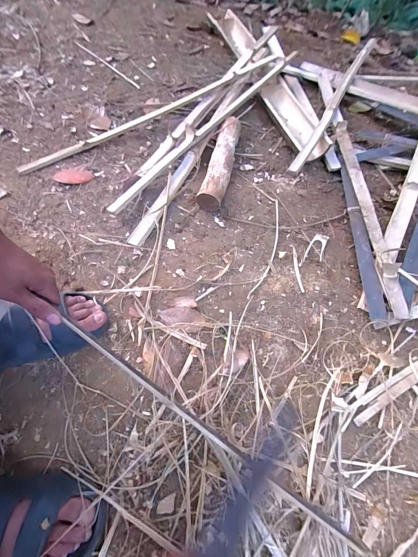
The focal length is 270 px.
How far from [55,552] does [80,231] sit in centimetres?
55.6

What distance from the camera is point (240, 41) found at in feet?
3.55

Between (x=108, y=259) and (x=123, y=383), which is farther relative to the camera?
(x=108, y=259)

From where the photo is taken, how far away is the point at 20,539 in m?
0.33

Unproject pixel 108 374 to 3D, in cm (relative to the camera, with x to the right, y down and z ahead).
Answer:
(-18.6, 17.8, 49.0)

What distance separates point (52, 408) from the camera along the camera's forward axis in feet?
1.48

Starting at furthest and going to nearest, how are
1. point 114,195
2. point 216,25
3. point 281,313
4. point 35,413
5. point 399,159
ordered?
point 216,25
point 399,159
point 114,195
point 281,313
point 35,413

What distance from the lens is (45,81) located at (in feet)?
2.96

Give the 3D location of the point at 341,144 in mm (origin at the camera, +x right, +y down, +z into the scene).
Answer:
(373, -377, 751)

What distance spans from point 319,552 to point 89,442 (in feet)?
1.29

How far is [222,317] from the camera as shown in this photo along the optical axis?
1.803 feet

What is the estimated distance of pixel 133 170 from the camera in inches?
28.55

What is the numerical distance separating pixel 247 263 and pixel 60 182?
517mm

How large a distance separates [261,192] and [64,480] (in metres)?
0.72

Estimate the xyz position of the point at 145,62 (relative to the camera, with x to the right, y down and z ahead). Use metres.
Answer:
(-0.241, -0.820, 1.025)

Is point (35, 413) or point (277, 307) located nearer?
point (35, 413)

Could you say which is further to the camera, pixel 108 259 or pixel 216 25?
pixel 216 25

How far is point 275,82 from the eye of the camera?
867 mm

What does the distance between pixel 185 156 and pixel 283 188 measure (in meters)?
0.28

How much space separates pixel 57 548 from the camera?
0.34 m

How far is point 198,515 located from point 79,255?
1.735 ft

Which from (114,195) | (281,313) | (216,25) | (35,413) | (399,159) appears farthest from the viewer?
(216,25)

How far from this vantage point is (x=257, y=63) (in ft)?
2.97
